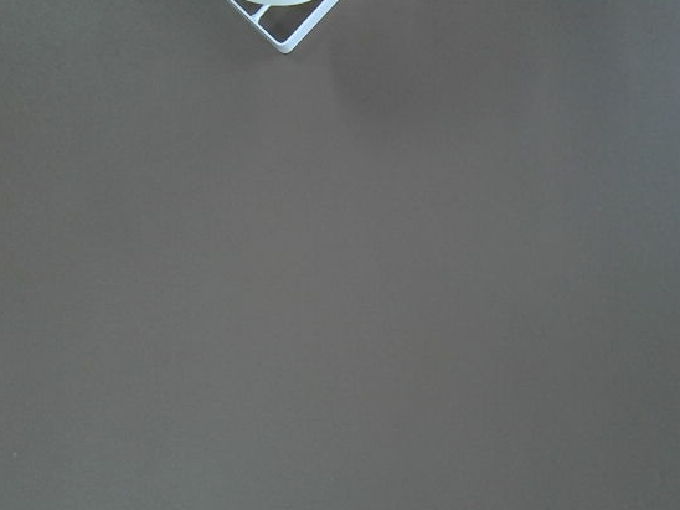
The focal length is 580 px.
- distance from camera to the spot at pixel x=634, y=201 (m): 0.344
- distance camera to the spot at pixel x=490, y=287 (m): 0.352
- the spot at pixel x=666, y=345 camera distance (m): 0.342
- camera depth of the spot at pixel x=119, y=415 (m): 0.372
